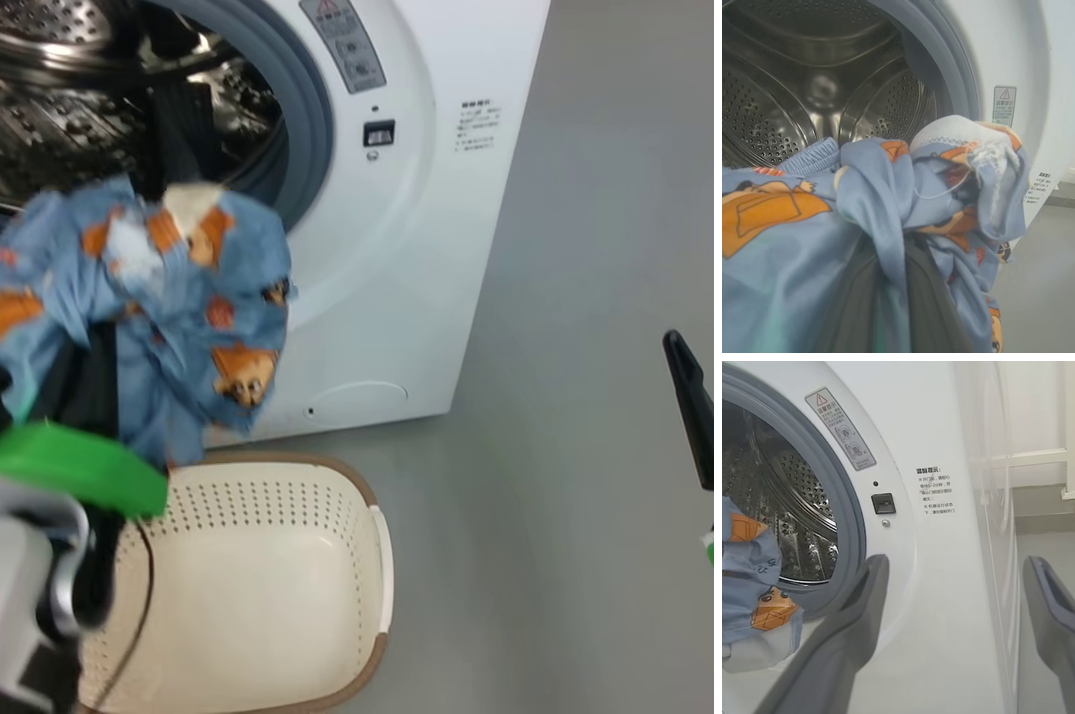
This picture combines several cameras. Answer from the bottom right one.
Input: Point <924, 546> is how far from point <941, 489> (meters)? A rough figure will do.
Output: 0.06 m
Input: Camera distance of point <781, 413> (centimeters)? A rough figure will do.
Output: 33 cm
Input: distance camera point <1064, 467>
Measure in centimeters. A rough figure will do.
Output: 103 cm
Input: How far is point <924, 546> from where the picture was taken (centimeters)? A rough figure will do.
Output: 33 cm
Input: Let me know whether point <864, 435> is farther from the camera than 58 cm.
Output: No
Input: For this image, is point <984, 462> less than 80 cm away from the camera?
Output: Yes
